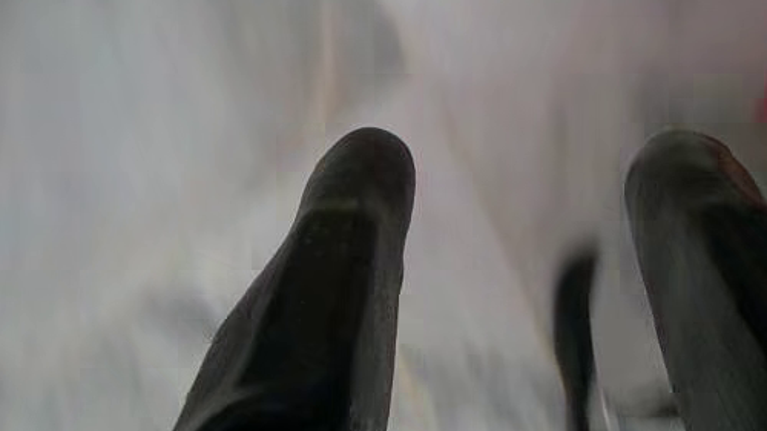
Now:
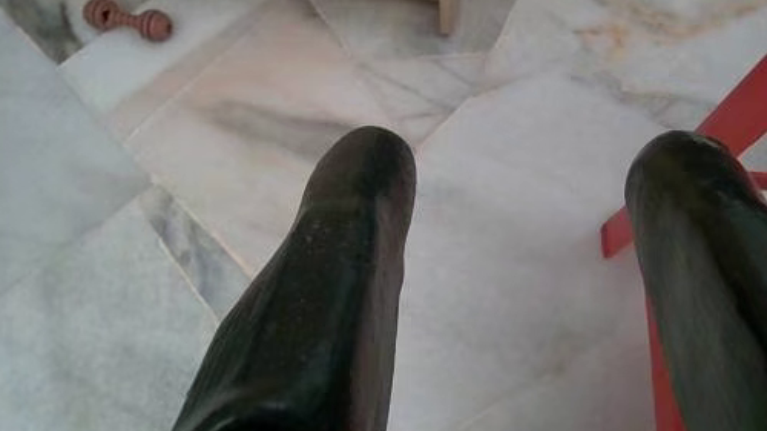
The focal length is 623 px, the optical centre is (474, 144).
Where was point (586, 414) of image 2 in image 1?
[703, 55]
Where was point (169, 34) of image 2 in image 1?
out of view
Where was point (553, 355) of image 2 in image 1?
out of view
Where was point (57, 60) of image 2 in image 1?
out of view
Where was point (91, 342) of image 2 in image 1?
out of view
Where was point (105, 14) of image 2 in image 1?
out of view
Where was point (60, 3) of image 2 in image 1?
out of view
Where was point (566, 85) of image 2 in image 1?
out of view
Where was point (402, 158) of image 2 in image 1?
on the gripper
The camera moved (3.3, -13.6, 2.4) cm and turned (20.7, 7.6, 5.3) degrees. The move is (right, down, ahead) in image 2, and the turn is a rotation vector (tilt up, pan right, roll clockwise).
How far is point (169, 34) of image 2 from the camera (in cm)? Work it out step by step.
Match in image 1: out of view, so can't triangulate
Estimated depth ≈ 80.0 cm
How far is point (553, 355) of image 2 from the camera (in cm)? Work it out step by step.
Match in image 1: out of view, so can't triangulate
Estimated depth ≈ 60.3 cm
